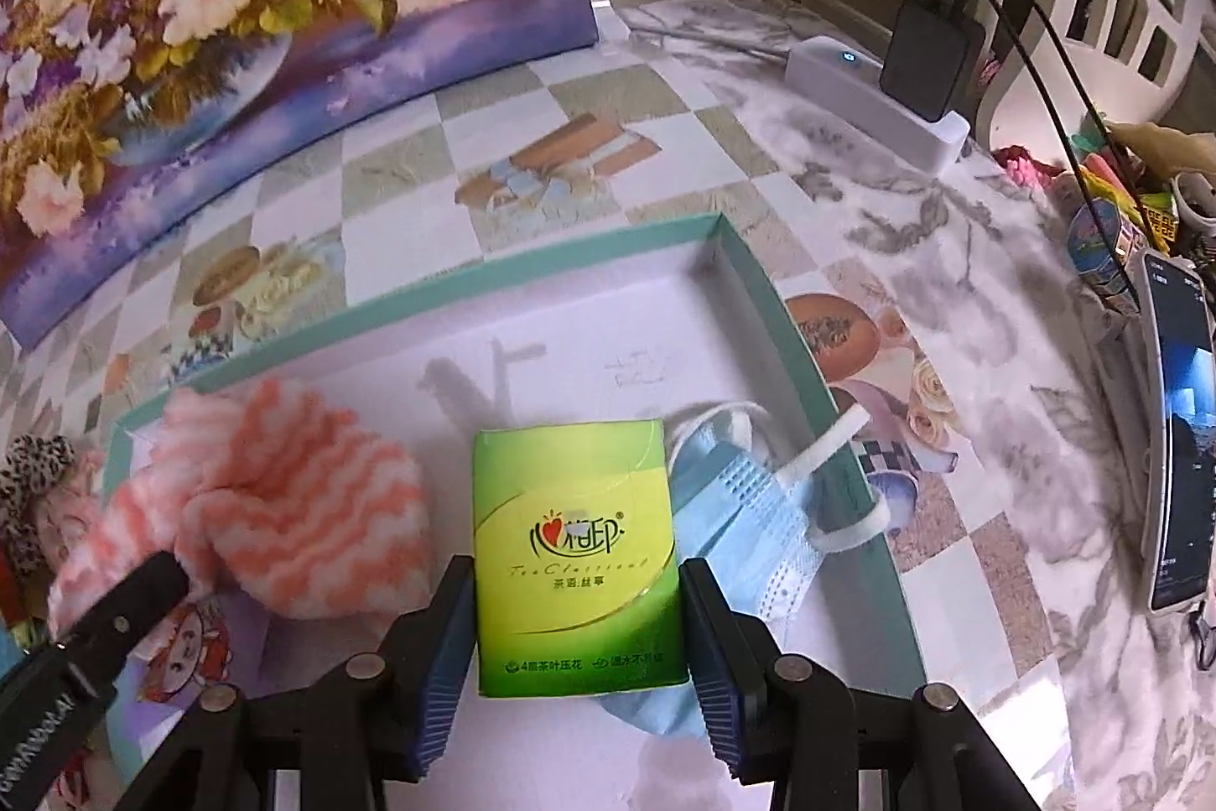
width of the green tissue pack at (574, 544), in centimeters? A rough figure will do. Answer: Approx. 4cm.
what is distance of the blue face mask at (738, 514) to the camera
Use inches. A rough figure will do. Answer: Approx. 5in.
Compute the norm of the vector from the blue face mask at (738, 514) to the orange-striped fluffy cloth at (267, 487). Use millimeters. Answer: Approx. 151mm.
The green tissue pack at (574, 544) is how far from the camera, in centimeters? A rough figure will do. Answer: Approx. 11cm.
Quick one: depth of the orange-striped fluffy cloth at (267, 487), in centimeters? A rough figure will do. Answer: Approx. 15cm.
